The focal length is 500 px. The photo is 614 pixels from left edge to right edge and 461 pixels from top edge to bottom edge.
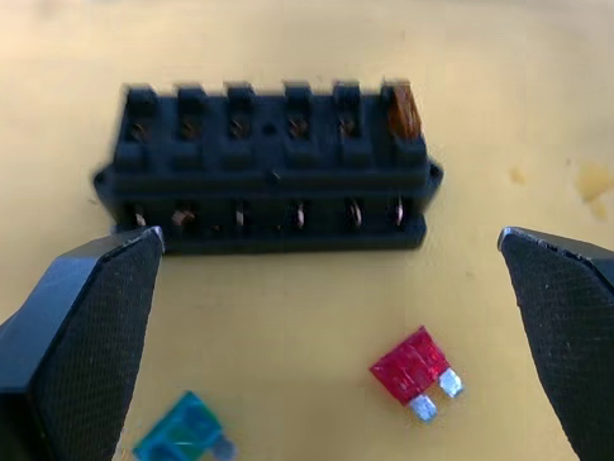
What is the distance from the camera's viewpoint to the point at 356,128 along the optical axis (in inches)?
5.98

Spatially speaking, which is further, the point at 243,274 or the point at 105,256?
the point at 243,274

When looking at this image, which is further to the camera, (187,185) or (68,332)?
(187,185)

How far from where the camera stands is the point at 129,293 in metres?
0.085

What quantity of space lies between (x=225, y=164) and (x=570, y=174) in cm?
12.2

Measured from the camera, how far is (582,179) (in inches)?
7.05

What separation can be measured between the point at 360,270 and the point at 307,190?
0.102ft

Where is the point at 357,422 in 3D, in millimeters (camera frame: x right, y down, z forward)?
(13, 48, 130)

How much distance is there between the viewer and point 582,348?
0.079 meters

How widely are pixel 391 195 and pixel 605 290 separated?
8.1cm

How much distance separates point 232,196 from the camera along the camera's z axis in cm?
14.5

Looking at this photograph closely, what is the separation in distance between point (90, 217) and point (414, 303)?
0.361 feet

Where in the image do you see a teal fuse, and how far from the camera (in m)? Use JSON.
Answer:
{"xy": [180, 445], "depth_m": 0.122}

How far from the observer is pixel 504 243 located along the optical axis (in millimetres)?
103

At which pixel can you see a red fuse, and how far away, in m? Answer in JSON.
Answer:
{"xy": [418, 362], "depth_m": 0.137}

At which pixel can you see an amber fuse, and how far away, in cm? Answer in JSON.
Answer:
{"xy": [403, 114], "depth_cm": 14.8}

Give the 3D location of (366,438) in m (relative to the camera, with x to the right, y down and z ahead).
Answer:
(0.015, 0.052, 0.128)

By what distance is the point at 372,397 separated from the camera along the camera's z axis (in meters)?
0.134

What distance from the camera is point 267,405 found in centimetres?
13.2

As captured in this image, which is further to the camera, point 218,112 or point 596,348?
point 218,112
